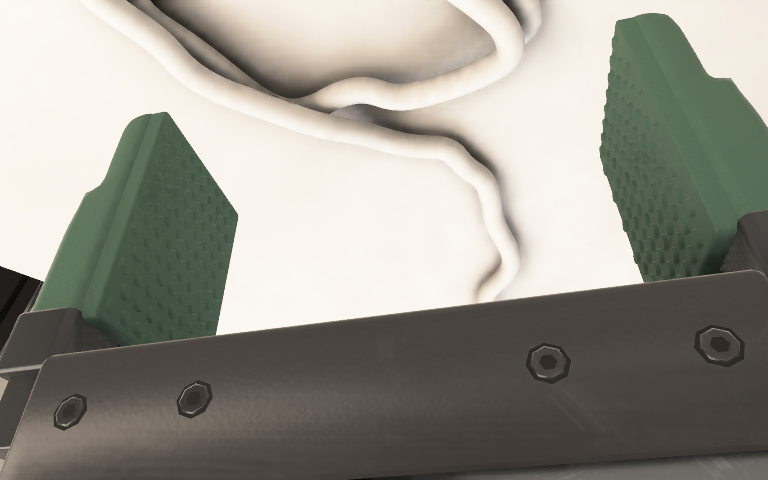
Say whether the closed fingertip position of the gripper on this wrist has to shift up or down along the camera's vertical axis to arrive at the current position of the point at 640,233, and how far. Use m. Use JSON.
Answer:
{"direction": "down", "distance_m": 0.024}

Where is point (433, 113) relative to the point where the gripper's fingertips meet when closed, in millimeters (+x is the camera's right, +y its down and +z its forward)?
(27, -49, 194)

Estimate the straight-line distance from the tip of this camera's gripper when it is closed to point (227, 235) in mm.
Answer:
50

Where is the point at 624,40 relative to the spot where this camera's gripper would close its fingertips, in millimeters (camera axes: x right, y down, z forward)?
(42, -12, -27)

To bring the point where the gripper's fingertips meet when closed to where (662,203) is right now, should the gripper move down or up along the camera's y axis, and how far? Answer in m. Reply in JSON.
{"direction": "down", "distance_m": 0.019}

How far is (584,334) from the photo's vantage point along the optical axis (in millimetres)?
63

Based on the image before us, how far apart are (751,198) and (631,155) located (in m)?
0.033

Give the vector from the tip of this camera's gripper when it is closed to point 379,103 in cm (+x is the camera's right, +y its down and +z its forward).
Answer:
(-0.5, -4.9, 16.8)

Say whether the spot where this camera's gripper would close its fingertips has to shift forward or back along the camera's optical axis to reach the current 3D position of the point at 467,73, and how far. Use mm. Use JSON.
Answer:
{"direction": "forward", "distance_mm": 150}

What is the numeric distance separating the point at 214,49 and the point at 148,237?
0.707 ft

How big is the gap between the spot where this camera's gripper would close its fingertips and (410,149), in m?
0.197

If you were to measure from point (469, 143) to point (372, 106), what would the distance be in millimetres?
64

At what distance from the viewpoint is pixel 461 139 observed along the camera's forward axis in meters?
0.336

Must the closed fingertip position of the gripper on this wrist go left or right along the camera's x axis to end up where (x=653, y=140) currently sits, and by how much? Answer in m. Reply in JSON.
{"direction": "right", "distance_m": 0.044}

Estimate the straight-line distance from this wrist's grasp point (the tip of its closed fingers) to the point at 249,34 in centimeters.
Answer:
19.6

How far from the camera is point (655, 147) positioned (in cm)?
9.4

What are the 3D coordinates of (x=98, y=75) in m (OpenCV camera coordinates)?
(-0.161, -0.093, 0.312)

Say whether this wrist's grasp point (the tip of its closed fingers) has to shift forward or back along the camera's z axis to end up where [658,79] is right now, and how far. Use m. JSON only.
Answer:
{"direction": "back", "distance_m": 0.035}

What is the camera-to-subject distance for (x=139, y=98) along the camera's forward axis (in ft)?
1.056

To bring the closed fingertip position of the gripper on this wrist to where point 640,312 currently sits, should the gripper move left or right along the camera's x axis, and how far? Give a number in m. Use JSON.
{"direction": "right", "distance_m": 0.027}
